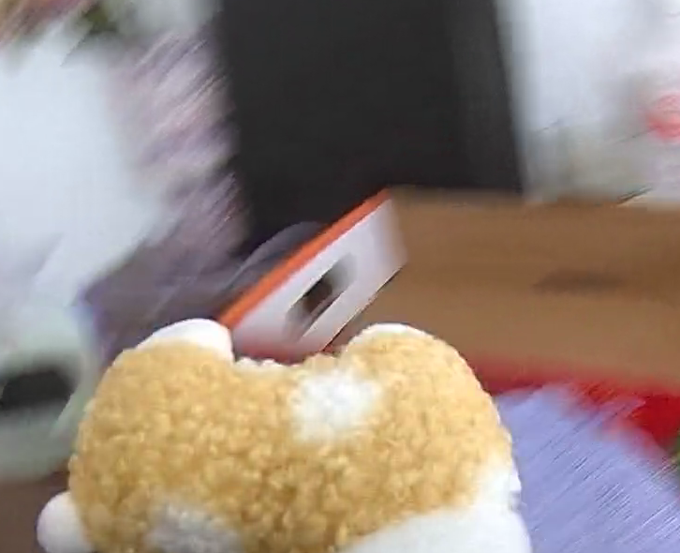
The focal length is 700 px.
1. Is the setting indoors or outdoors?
Indoors, it appears
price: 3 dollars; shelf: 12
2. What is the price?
The price is 3 dollars.
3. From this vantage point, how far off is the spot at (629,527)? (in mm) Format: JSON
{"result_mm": 232}
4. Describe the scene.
A fluffy tan and white object, like a plush toy, fills the lower part of the view. Behind it is an open cardboard box with an orange edge and a handle hole, with a dark upright shape further back. Much of the background is blurred by motion, including something lavender at the right.
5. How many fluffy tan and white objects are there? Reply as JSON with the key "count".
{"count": 1}
